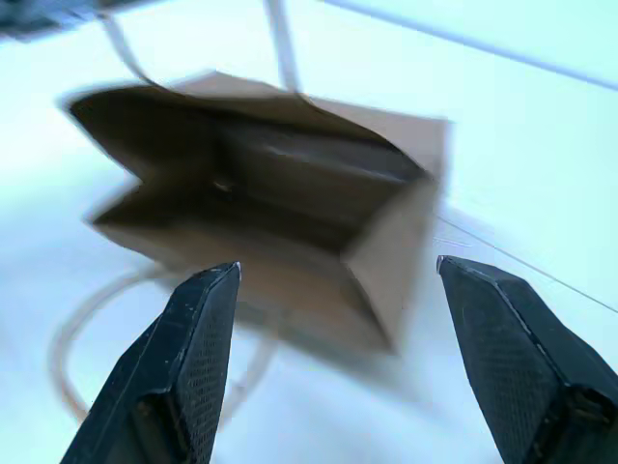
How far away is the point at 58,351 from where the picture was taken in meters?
0.236

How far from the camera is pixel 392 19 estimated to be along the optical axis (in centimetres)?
63.8

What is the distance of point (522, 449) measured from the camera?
0.214ft

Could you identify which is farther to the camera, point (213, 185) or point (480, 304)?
point (213, 185)

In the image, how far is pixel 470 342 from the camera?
0.084 meters

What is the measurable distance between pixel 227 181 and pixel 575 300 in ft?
0.840

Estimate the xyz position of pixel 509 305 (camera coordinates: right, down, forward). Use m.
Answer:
(0.038, 0.014, 0.070)

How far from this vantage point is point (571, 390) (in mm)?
56

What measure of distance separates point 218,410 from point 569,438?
6.3 cm

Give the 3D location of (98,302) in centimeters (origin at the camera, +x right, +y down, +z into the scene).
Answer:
(-13.8, 4.7, 25.4)

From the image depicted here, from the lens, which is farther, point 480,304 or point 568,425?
point 480,304

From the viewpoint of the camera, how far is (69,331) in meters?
0.244

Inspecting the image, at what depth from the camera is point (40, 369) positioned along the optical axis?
0.229 m

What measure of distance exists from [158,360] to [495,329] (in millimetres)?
62

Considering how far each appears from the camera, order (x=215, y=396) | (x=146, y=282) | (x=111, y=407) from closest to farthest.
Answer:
(x=111, y=407) → (x=215, y=396) → (x=146, y=282)

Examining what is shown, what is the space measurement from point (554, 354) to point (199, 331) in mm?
60

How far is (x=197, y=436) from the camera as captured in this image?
0.067 m

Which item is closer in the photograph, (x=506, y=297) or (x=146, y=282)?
(x=506, y=297)

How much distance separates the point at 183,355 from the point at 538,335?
0.195 feet

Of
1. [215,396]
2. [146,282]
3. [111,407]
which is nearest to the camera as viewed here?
[111,407]

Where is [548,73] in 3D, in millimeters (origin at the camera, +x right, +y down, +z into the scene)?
(312, -201, 481)

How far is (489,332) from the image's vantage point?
0.075 m
